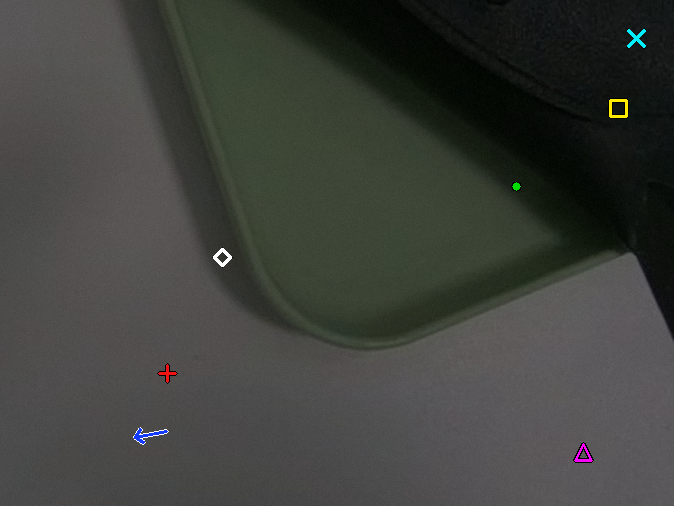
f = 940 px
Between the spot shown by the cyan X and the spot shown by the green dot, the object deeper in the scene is the spot shown by the green dot.
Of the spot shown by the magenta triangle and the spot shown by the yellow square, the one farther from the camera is the spot shown by the magenta triangle.
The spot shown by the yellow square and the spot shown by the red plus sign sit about 12.5 centimeters from each other.
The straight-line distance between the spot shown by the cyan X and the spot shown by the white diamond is 11.1 centimeters.
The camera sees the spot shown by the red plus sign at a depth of 23.2 centimeters.
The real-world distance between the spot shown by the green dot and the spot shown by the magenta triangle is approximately 7.8 centimeters.
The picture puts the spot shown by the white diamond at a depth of 23.6 centimeters.
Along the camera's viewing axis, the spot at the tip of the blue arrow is 22.9 centimeters out.
